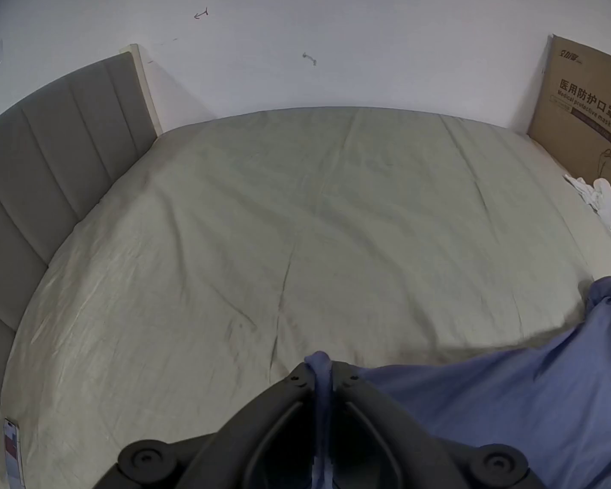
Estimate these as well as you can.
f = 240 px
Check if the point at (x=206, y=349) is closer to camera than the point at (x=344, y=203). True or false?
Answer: true
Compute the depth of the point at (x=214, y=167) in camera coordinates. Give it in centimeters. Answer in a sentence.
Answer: From the viewpoint of this photo, the point at (x=214, y=167) is 47.1 centimeters away.
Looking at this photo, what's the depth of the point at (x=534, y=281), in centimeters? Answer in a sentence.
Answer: Relative to the camera, the point at (x=534, y=281) sits at a depth of 22.1 centimeters.
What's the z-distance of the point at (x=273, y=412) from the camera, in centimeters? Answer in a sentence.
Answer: The point at (x=273, y=412) has a depth from the camera of 6.6 centimeters.
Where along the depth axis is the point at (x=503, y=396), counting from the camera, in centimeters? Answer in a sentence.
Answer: The point at (x=503, y=396) sits 13.7 centimeters from the camera.
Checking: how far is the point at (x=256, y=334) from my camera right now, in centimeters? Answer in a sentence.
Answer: The camera sees the point at (x=256, y=334) at a depth of 22.0 centimeters.
